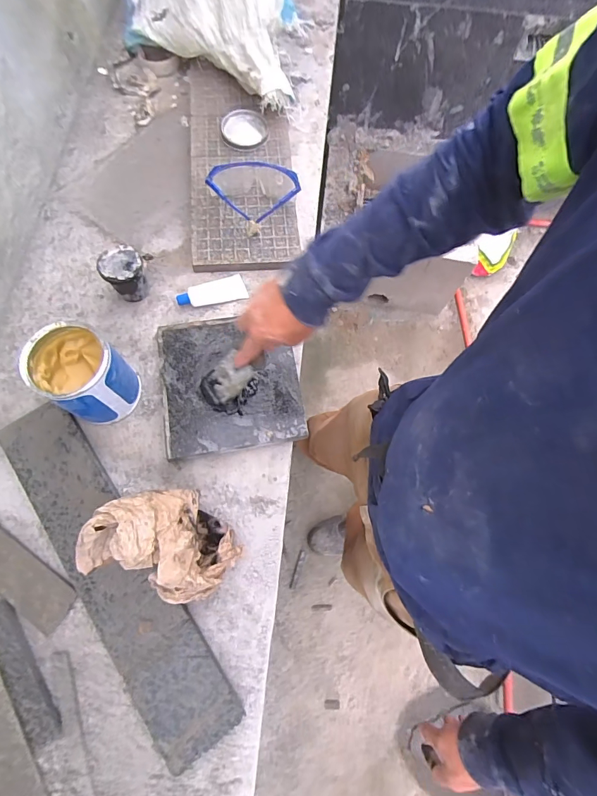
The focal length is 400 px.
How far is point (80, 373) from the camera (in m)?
0.478
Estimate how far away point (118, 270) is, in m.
0.583
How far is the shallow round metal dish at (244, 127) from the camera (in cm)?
73.2
